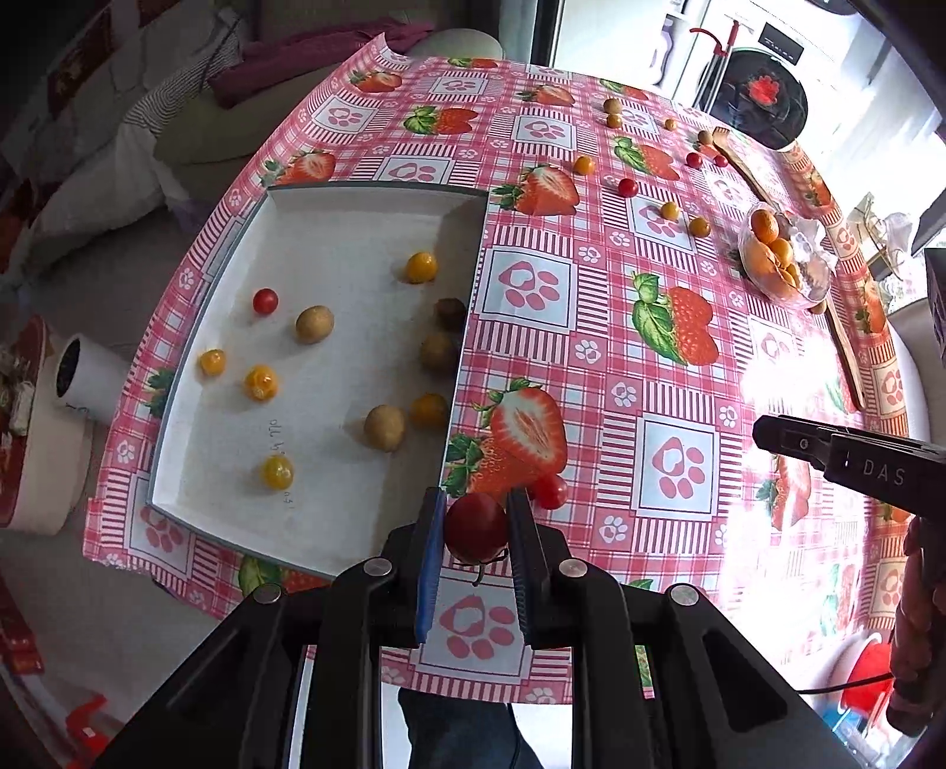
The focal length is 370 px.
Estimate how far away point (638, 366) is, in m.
0.253
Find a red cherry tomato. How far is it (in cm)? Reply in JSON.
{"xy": [547, 490], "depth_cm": 21.0}
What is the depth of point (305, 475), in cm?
21.9
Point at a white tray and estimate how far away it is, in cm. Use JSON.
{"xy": [336, 246], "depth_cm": 27.3}
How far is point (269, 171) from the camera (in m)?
0.279
